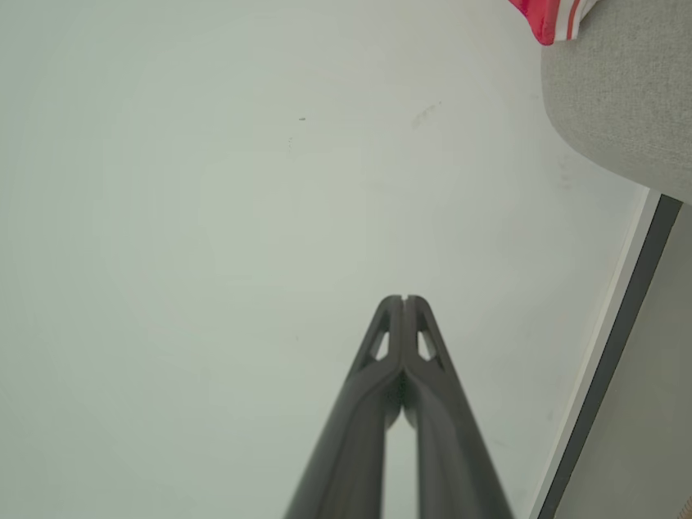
The spot at pixel (298, 297) has a depth from the camera of 0.68 meters.
Measured from the camera, the spot at pixel (317, 203) is 0.62 meters away.
Along the viewing axis, the spot at pixel (95, 494) lies beyond the spot at pixel (585, 54) by 0.62 meters.
Relative to the camera, the spot at pixel (475, 322) sits at a depth of 0.67 meters.
Along the camera's viewing axis, the spot at pixel (598, 189) is 0.57 meters out.
The camera is separated from the spot at pixel (671, 415) by 0.55 meters.
As the crow flies, the spot at pixel (671, 415) to the spot at pixel (95, 494) is 1.16 meters.
